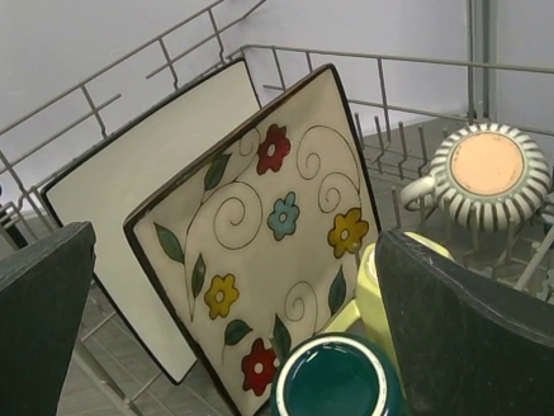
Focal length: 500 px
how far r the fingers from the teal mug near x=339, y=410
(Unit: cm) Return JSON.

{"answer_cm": 19.4}

